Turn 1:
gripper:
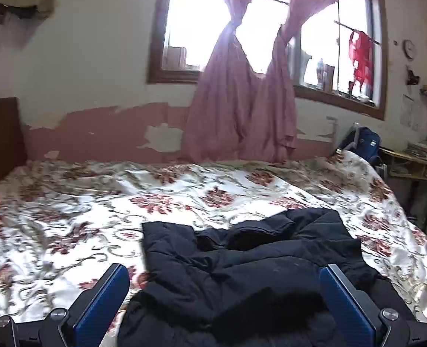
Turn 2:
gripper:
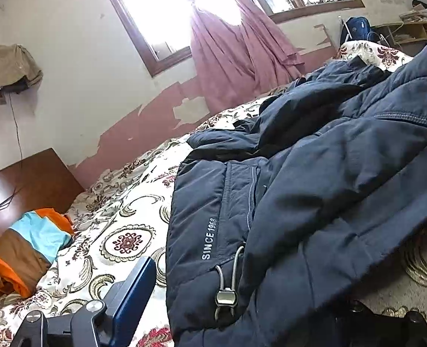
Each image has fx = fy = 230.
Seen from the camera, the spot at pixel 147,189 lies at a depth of 0.37 m.
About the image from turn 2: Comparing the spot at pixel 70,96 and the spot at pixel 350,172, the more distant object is the spot at pixel 70,96.
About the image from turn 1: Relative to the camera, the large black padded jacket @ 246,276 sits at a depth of 0.36 m.
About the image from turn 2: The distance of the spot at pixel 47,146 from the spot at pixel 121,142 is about 0.62 m.
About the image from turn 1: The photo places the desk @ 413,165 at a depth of 1.22 m.
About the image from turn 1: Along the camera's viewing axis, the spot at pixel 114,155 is 1.28 m out.
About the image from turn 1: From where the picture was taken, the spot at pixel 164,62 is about 1.21 m away.
